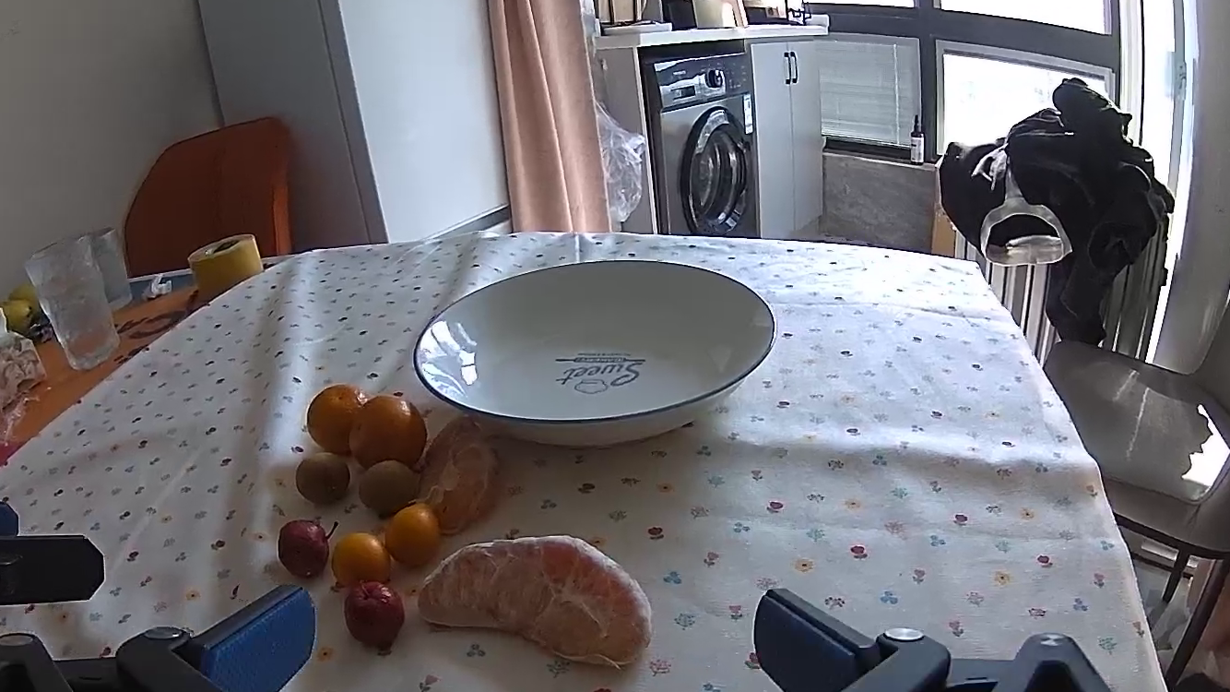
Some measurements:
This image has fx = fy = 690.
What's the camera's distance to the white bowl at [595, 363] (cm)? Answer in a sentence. Relative to the camera, the white bowl at [595, 363] sits at a depth of 42.5 cm.
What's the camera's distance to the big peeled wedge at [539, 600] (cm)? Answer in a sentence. Relative to the camera, the big peeled wedge at [539, 600] sits at a depth of 25.5 cm.
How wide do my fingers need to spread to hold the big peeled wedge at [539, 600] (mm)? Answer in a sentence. Edge to edge, the big peeled wedge at [539, 600] spans 42 mm.
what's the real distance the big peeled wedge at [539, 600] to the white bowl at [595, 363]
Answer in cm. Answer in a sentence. Taking depth into account, the big peeled wedge at [539, 600] and the white bowl at [595, 363] are 20.3 cm apart.
